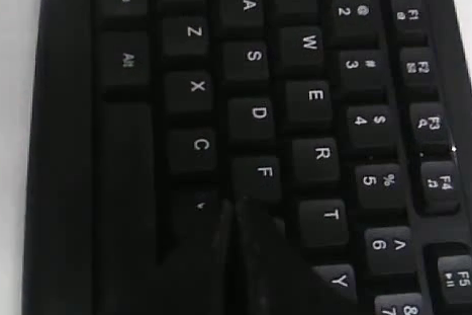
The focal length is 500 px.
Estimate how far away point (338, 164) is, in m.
0.154
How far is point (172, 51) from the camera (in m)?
0.158
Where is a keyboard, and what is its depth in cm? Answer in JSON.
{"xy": [258, 50], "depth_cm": 16.1}
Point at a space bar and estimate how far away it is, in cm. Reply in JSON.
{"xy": [124, 253], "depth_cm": 14.3}
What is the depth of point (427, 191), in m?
0.153
